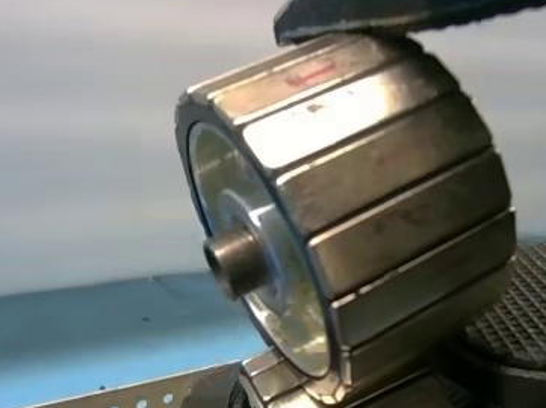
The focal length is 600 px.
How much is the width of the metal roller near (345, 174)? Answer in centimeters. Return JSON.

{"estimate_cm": 4}

